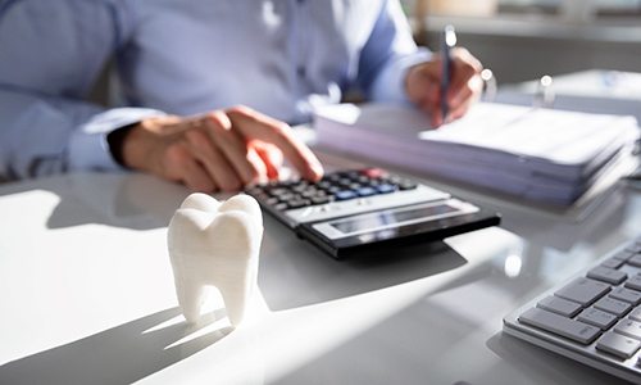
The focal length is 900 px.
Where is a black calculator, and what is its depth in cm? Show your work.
Position in the image: (368, 209)
Edge pixels: (245, 191), (499, 220)
Size in pixels = √((499 − 245)² + (220 − 191)²) = 256 px
Physical size ≈ 19.4 cm
Distance = focal length × physical size ÷ size in pixels = 900 × 19.4 ÷ 256 = 68.2 cm
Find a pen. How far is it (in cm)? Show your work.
Position in the image: (446, 66)
Edge pixels: (444, 121), (449, 25)
Size in pixels = √((449 − 444)² + (121 − 25)²) = 96 px
Physical size ≈ 9.8 cm
Distance = focal length × physical size ÷ size in pixels = 900 × 9.8 ÷ 96 = 91.9 cm
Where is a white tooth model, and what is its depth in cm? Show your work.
Position in the image: (216, 252)
Edge pixels: (196, 321), (218, 202)
Size in pixels = √((218 − 196)² + (321 − 202)²) = 121 px
Physical size ≈ 7.1 cm
Distance = focal length × physical size ÷ size in pixels = 900 × 7.1 ÷ 121 = 52.8 cm
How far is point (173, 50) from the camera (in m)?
1.07
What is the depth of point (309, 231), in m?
0.65
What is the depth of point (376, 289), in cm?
60.6
